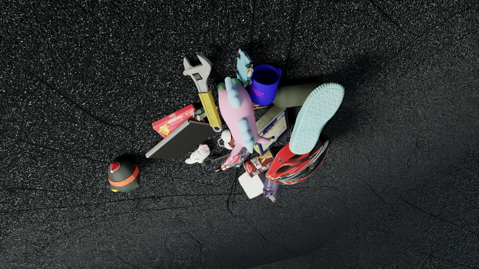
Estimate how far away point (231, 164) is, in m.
1.33
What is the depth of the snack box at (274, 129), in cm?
115.2
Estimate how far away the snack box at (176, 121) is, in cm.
102.0
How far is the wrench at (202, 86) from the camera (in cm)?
91.3
